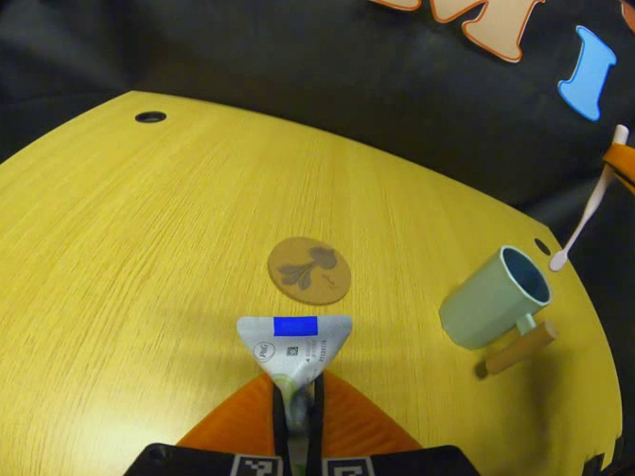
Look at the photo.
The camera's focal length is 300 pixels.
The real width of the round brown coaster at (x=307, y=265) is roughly 7.6 centimetres.
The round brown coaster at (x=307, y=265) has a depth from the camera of 26.7 centimetres.
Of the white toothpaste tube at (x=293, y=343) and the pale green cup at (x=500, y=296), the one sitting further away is the pale green cup.
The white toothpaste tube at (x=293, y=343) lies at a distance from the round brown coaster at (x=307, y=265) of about 14.7 centimetres.
